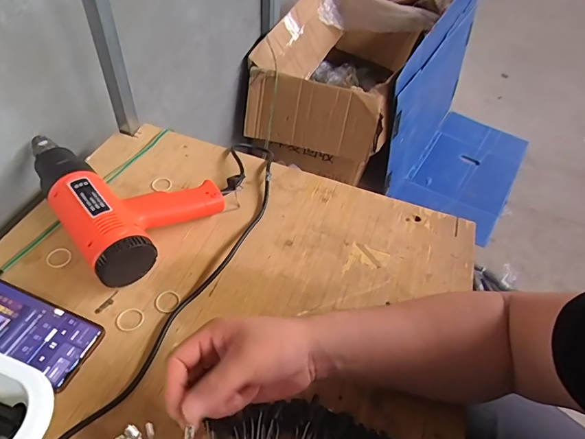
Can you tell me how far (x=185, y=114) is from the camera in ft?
3.380

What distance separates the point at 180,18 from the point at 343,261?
71.3cm

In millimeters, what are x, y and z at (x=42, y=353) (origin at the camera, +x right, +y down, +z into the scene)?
(-265, 142, 429)

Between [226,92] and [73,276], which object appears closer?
[73,276]

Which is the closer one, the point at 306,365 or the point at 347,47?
the point at 306,365

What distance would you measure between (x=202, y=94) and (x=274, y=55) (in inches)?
16.22

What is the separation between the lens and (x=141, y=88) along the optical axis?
2.738ft

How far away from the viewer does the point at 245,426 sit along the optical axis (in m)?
0.399

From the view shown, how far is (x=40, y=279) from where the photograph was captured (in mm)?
492

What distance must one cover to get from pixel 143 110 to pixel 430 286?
667 mm

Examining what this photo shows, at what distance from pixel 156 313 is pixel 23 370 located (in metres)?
0.148

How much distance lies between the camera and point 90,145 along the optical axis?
28.67 inches

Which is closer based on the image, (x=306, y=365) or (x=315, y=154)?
(x=306, y=365)

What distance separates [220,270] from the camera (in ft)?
1.703

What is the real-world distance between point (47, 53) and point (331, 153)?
91.0 cm

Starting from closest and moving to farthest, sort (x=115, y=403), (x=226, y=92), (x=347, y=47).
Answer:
(x=115, y=403)
(x=226, y=92)
(x=347, y=47)

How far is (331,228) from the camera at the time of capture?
58.3 centimetres

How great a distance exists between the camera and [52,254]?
516 millimetres

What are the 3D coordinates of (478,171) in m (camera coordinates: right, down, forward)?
(0.811, -0.211, 1.766)

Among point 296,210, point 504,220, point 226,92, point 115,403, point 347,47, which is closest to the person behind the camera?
point 115,403

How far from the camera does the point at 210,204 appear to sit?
21.63 inches

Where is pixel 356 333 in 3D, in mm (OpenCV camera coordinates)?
(61, 108, 382)

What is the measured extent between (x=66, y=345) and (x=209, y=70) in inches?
34.16
